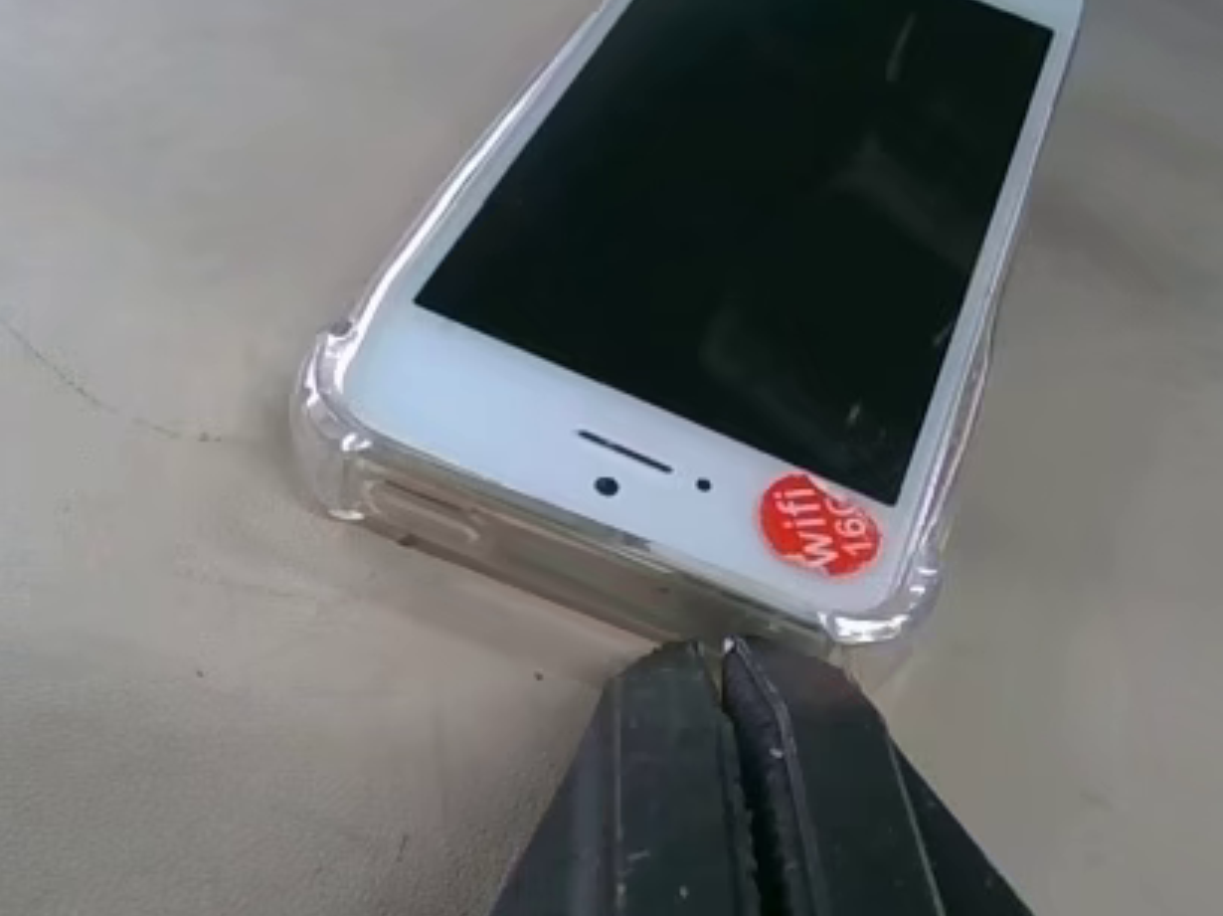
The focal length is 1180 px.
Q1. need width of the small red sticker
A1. about 11 mm

